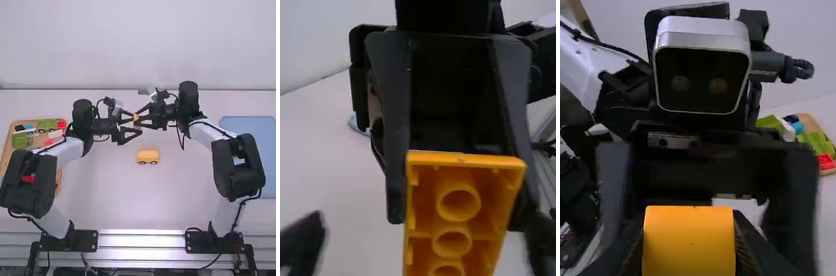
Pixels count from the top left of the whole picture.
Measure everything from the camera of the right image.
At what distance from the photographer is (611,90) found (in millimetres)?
221

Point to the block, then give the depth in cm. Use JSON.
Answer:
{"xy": [688, 245], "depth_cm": 7.6}

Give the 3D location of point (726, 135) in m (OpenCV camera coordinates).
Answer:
(0.017, -0.001, 0.143)

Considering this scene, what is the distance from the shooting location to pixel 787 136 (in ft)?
1.902

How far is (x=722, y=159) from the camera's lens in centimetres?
14.4

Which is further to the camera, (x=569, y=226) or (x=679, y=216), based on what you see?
(x=569, y=226)

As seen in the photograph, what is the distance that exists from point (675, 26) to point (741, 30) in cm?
2.9

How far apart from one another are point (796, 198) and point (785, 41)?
0.676 meters

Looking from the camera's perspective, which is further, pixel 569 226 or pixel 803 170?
pixel 569 226

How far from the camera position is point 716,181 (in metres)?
0.153

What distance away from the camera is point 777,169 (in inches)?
5.75

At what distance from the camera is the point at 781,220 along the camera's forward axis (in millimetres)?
135

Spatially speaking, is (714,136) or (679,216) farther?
(714,136)

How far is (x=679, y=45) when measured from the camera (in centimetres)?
9.2

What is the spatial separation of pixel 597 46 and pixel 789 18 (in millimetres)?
596

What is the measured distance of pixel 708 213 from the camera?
0.082 meters

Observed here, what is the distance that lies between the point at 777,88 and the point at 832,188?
1.388ft

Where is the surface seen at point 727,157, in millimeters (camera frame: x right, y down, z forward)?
(18, 12, 143)
